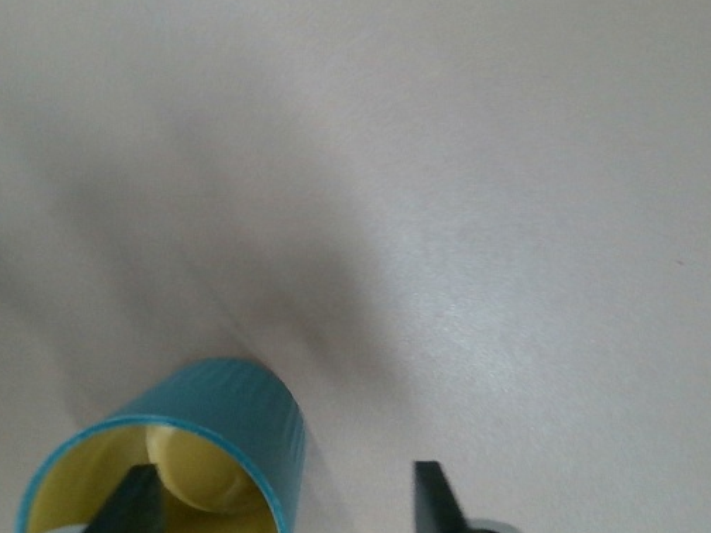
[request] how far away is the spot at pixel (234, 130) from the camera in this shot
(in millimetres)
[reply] Its depth is about 235 mm.
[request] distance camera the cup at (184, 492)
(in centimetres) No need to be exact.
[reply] It's about 23 cm away.
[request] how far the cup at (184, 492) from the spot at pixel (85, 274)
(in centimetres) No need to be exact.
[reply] I get 11 cm.
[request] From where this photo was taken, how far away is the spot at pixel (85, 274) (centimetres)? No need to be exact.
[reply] 24 cm.
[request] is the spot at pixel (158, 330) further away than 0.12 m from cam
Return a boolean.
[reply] true
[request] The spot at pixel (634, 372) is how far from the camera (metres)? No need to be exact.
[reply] About 0.24 m.
